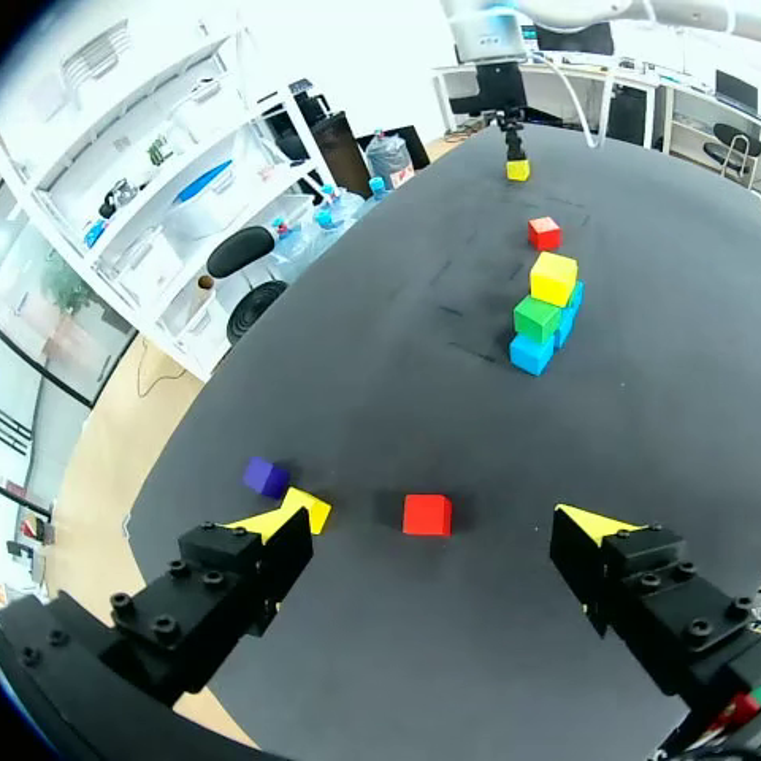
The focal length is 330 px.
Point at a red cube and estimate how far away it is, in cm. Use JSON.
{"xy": [425, 511], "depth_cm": 23.4}
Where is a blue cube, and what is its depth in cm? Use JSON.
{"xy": [531, 355], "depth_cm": 27.8}
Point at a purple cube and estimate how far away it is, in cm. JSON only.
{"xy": [263, 476], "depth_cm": 27.9}
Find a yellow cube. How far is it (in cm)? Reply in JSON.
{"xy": [552, 273], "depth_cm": 23.8}
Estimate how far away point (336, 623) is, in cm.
22.7
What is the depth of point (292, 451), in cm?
32.1
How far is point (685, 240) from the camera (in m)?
0.338
